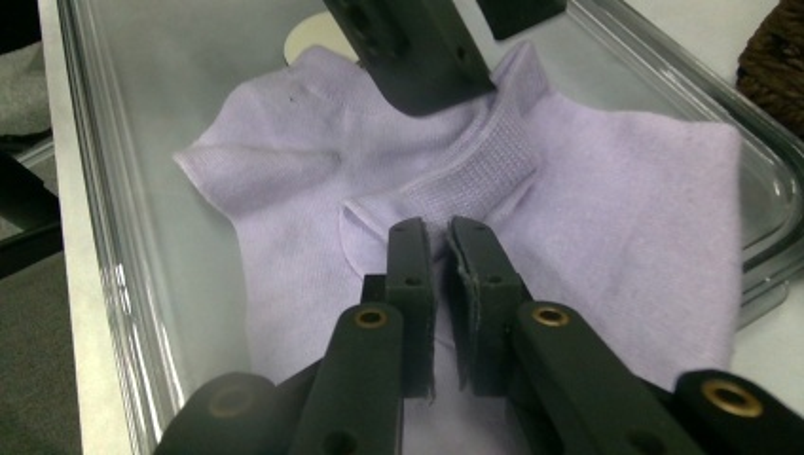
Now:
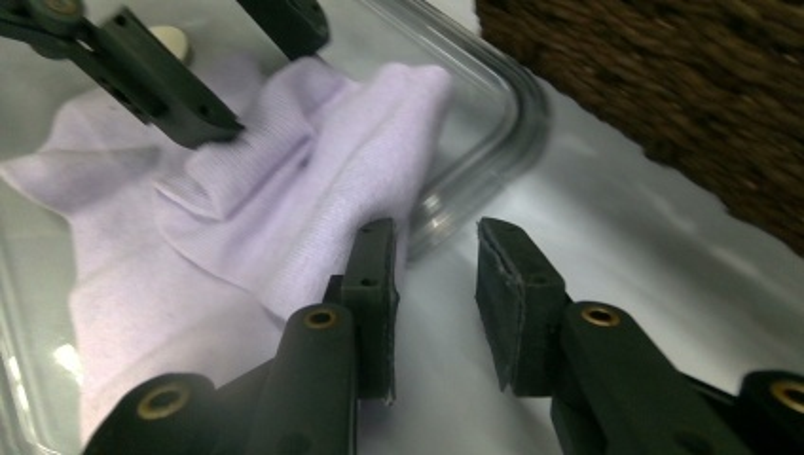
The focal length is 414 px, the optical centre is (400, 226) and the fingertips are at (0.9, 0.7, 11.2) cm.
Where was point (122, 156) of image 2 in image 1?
[303, 161]
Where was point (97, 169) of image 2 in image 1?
[278, 173]
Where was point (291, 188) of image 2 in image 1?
[504, 233]
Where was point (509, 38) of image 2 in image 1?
[792, 105]
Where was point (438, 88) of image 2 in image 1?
[737, 155]
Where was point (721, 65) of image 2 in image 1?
out of view
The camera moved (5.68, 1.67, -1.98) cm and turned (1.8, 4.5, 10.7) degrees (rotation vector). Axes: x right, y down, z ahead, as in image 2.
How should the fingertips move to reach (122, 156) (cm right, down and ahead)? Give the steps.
Same point in image 1: (303, 161)
Lens distortion: small
With the camera's turn undone = (303, 161) rotated by (-1.8, -4.5, -10.7) degrees = (259, 195)
Disparity in x = 259 - 122 = 137 px
Pixels from centre = 259 - 400 = -141 px
Depth = (focal length · move right - pixels from centre · move ahead) / disparity = (414 · 5.68 - (-141) · (-1.98)) / 137 = (2351.52 - 279.18) / 137 = 2072.34 / 137 = 15.1 cm
Right of the camera ≈ -10.3 cm
Down from the camera ≈ -2.6 cm
Offset = (right, down, depth) - fingertips = (-10.3, -2.6, 15.1) - (0.9, 0.7, 11.2) = (-11.2, -3.3, 3.9) cm
Between the fingers? no
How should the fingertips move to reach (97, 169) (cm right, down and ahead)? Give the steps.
Same point in image 1: (278, 173)
Lens distortion: small
With the camera's turn undone = (278, 173) rotated by (-1.8, -4.5, -10.7) degrees = (236, 212)
Disparity in x = 236 - 97 = 139 px
Pixels from centre = 236 - 400 = -164 px
Depth = (focal length · move right - pixels from centre · move ahead) / disparity = (414 · 5.68 - (-164) · (-1.98)) / 139 = (2351.52 - 324.72) / 139 = 2026.8 / 139 = 14.6 cm
Right of the camera ≈ -10.9 cm
Down from the camera ≈ -2.0 cm
Offset = (right, down, depth) - fingertips = (-10.9, -2.0, 14.6) - (0.9, 0.7, 11.2) = (-11.8, -2.7, 3.4) cm
Between the fingers? no
